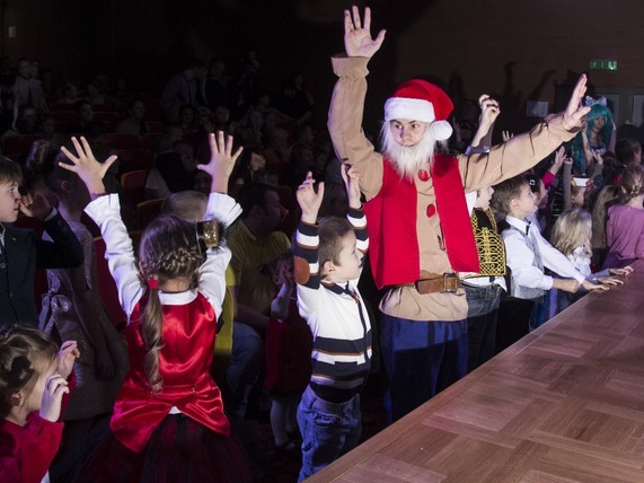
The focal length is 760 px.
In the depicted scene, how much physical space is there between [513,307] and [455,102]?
246 inches

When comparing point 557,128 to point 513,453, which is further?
point 557,128

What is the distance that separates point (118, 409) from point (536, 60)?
7791mm

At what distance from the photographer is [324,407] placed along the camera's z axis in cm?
226

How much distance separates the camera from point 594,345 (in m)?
2.45

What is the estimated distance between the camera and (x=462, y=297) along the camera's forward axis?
8.03 feet

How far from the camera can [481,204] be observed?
2.99 metres

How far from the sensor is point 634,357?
92.5 inches

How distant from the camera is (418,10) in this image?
373 inches

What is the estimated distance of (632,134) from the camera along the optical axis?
8.18m

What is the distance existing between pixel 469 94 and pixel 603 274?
236 inches

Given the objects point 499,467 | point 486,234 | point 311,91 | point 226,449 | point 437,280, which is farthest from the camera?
point 311,91

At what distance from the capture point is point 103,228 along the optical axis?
6.72 feet

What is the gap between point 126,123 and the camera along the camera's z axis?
7.37 metres

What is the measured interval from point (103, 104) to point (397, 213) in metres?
7.80

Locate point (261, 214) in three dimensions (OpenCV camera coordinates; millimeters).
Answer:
(-265, -115, 3280)

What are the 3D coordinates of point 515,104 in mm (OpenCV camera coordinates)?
(2263, -1600, 8844)

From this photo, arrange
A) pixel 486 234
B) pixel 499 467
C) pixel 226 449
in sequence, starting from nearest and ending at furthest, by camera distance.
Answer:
1. pixel 499 467
2. pixel 226 449
3. pixel 486 234

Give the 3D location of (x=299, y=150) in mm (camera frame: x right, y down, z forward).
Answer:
(-179, -718, 5961)

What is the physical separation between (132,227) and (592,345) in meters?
3.16

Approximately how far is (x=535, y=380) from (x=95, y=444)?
1.23m

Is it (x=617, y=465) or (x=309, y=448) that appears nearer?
(x=617, y=465)
